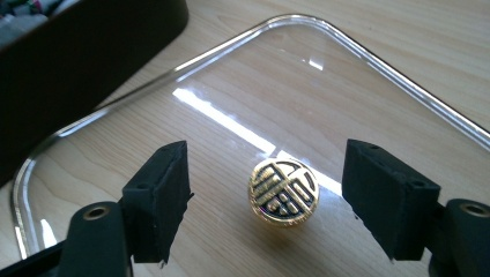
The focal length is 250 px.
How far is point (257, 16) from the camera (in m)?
0.23
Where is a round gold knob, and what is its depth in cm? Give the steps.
Position in the image: (283, 184)
Opposite edges: (249, 192), (318, 192)
Apparent size = 318 − 249 = 69 px
Physical size ≈ 3.4 cm
Distance = focal length × physical size / apparent size = 250 × 3.4 / 69 = 12.3 cm
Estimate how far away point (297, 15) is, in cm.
22.2
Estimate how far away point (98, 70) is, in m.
0.17
